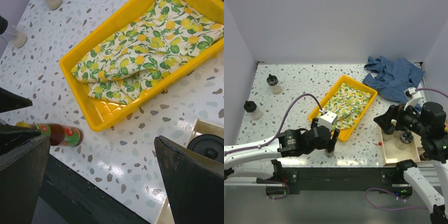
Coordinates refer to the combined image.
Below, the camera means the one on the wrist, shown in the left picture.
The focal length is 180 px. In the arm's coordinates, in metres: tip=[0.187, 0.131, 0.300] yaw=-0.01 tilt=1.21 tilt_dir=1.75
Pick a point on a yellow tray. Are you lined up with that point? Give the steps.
Yellow tray: at (76, 88)
Where the gripper would land if lowered vertically: (161, 157)
Offset right in the picture ≈ -0.189 m
Offset up in the picture ≈ 0.173 m
Picture right, in the arm's axes = (cos(yaw), sin(yaw)) = (cos(-0.01), sin(-0.01)) = (1.000, -0.010)
Picture up, in the arm's axes = (-sin(yaw), cos(yaw)) = (0.010, 1.000)
Move = offset right × picture right + offset up × picture up = -0.189 × (1.000, -0.010) + 0.173 × (0.010, 1.000) = (-0.187, 0.175) m
Target = tip + move = (0.187, 0.131) + (-0.187, 0.175) = (0.000, 0.306) m
Length of the move = √((-0.187)² + 0.175²) = 0.256 m
Lined up (within 0.02 m)? 0.256 ≥ 0.02, so no
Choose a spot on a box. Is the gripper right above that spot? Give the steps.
Box: at (197, 123)
Where the gripper would land if lowered vertically: (161, 157)
Offset right in the picture ≈ 0.078 m
Offset up in the picture ≈ 0.054 m
Picture right, in the arm's axes = (cos(yaw), sin(yaw)) = (cos(-0.01), sin(-0.01)) = (1.000, -0.010)
Picture up, in the arm's axes = (-sin(yaw), cos(yaw)) = (0.010, 1.000)
Move = offset right × picture right + offset up × picture up = 0.078 × (1.000, -0.010) + 0.054 × (0.010, 1.000) = (0.079, 0.053) m
Target = tip + move = (0.187, 0.131) + (0.079, 0.053) = (0.266, 0.184) m
Length of the move = √(0.079² + 0.053²) = 0.095 m
Lined up (within 0.02 m)? 0.095 ≥ 0.02, so no
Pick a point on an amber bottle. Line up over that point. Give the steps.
Amber bottle: at (60, 135)
Where the gripper would land if lowered vertically: (161, 157)
Offset right in the picture ≈ -0.202 m
Offset up in the picture ≈ 0.048 m
Picture right, in the arm's axes = (cos(yaw), sin(yaw)) = (cos(-0.01), sin(-0.01)) = (1.000, -0.010)
Picture up, in the arm's axes = (-sin(yaw), cos(yaw)) = (0.010, 1.000)
Move = offset right × picture right + offset up × picture up = -0.202 × (1.000, -0.010) + 0.048 × (0.010, 1.000) = (-0.202, 0.050) m
Target = tip + move = (0.187, 0.131) + (-0.202, 0.050) = (-0.015, 0.181) m
Length of the move = √((-0.202)² + 0.050²) = 0.208 m
Already lined up (within 0.02 m)? 0.208 ≥ 0.02, so no
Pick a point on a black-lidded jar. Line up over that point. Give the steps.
Black-lidded jar: at (211, 148)
Where the gripper would land if lowered vertically: (161, 157)
Offset right in the picture ≈ 0.090 m
Offset up in the picture ≈ 0.003 m
Picture right, in the arm's axes = (cos(yaw), sin(yaw)) = (cos(-0.01), sin(-0.01)) = (1.000, -0.010)
Picture up, in the arm's axes = (-sin(yaw), cos(yaw)) = (0.010, 1.000)
Move = offset right × picture right + offset up × picture up = 0.090 × (1.000, -0.010) + 0.003 × (0.010, 1.000) = (0.090, 0.002) m
Target = tip + move = (0.187, 0.131) + (0.090, 0.002) = (0.277, 0.133) m
Length of the move = √(0.090² + 0.002²) = 0.090 m
Already lined up (within 0.02 m)? 0.090 ≥ 0.02, so no
